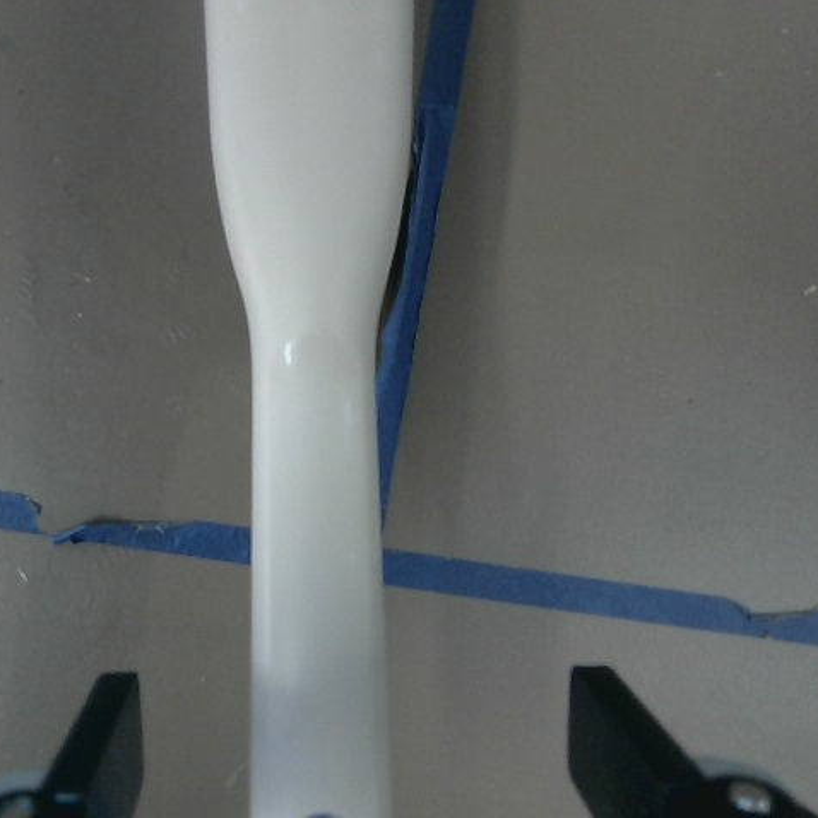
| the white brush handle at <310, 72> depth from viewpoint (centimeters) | 14.0 |
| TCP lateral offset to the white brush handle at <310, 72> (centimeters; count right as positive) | -0.9 |
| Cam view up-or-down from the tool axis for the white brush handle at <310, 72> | up |
